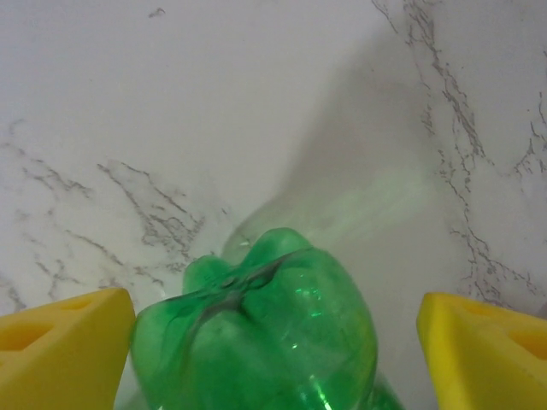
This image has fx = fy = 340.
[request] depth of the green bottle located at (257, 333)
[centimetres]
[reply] 7.6
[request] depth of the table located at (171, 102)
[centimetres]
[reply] 10.9
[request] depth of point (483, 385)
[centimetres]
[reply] 6.6
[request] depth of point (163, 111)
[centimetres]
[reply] 10.8
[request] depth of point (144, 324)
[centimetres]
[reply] 9.3
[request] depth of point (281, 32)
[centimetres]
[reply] 11.5
